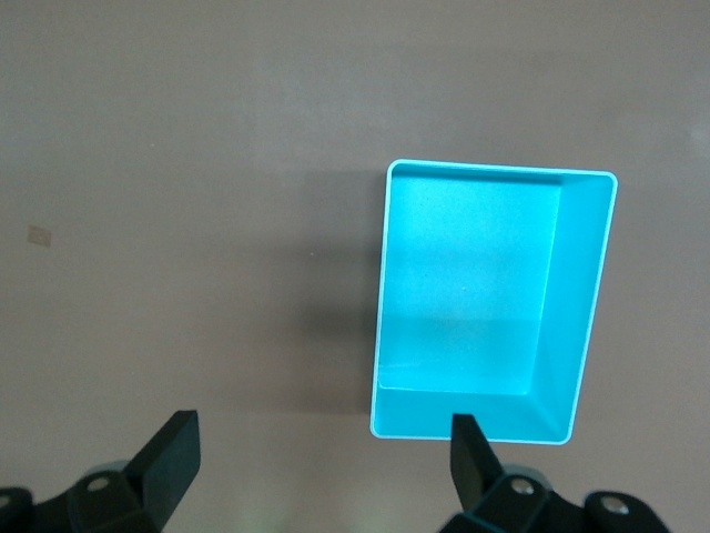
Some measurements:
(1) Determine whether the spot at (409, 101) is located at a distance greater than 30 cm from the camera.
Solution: yes
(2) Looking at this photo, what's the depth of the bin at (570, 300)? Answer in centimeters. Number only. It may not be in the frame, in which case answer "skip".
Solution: 51.1
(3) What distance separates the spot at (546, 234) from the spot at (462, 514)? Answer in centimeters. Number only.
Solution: 52.5
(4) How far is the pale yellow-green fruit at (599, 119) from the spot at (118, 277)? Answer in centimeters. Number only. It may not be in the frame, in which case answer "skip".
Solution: skip
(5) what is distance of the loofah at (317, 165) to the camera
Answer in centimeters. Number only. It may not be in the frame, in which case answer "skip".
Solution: skip
